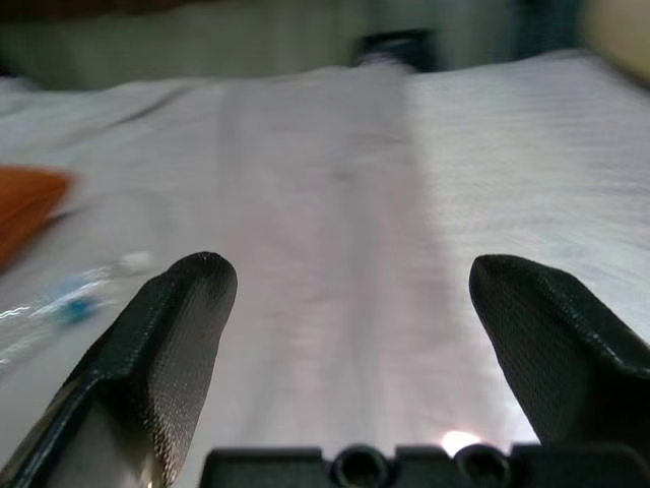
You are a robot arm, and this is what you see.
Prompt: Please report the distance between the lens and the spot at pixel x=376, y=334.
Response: ~41.2cm

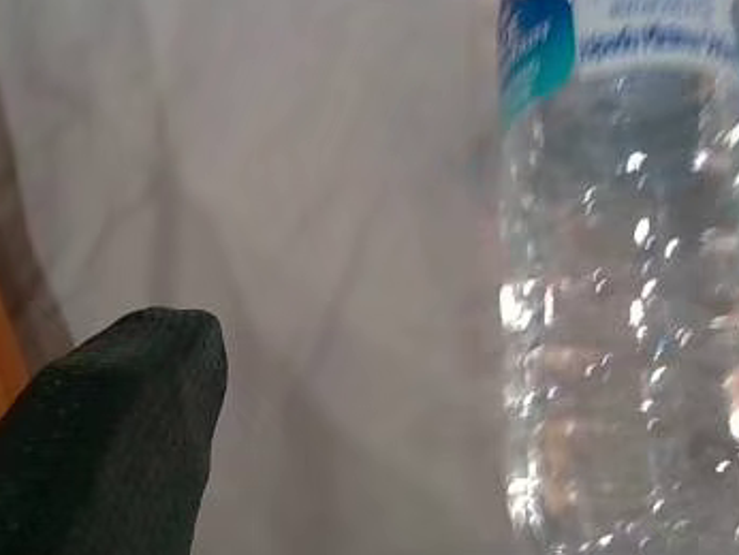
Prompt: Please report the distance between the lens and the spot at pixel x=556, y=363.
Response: ~19.9cm

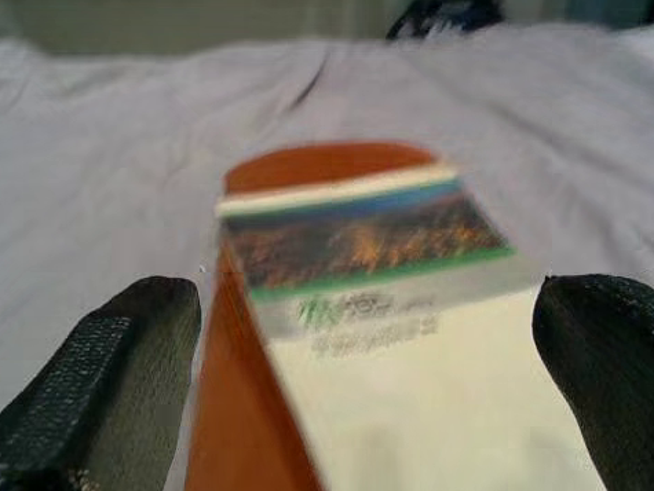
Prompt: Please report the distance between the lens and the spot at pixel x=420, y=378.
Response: ~30.9cm

